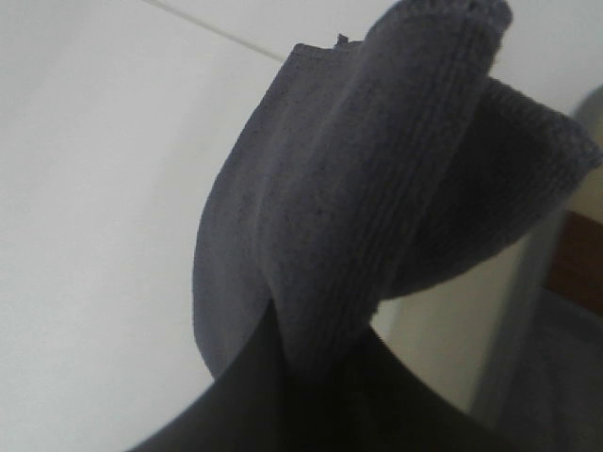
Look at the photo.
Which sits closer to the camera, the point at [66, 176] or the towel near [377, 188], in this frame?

towel near [377, 188]

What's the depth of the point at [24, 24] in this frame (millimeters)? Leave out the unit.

424

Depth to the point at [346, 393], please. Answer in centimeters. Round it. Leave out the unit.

8

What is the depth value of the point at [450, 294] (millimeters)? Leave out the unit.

444

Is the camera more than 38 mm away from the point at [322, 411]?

yes

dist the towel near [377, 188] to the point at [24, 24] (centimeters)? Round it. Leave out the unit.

46

